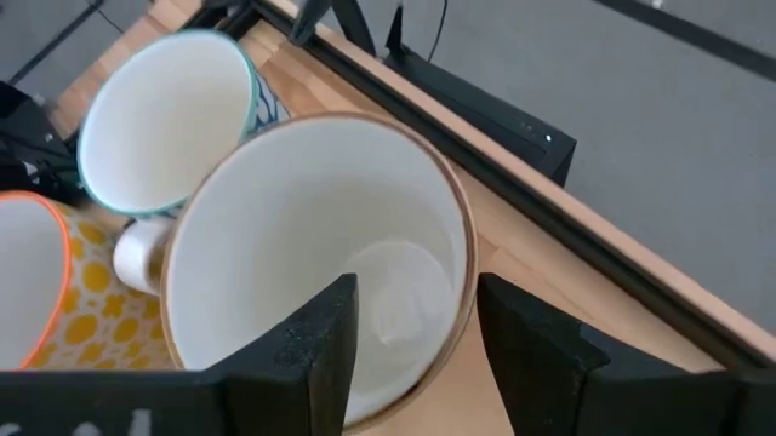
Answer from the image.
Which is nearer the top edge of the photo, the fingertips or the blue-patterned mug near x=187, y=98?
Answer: the blue-patterned mug near x=187, y=98
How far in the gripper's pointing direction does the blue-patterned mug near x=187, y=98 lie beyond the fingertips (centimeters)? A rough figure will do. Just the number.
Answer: 9
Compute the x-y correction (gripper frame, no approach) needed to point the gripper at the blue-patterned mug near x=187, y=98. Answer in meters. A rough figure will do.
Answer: left by 0.10, up by 0.05
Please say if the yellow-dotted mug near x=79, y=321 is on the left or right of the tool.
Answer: left
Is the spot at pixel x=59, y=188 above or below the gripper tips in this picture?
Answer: above
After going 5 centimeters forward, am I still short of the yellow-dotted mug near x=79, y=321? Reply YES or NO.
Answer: NO
